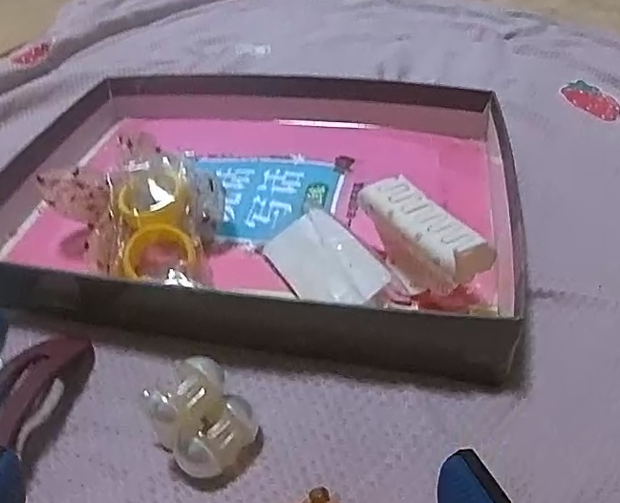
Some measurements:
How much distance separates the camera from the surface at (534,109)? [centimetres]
44.5
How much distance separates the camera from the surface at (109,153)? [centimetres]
42.1
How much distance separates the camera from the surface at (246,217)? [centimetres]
34.6
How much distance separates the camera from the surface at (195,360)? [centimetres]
22.1
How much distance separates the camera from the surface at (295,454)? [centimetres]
22.7
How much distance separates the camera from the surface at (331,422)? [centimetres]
23.7
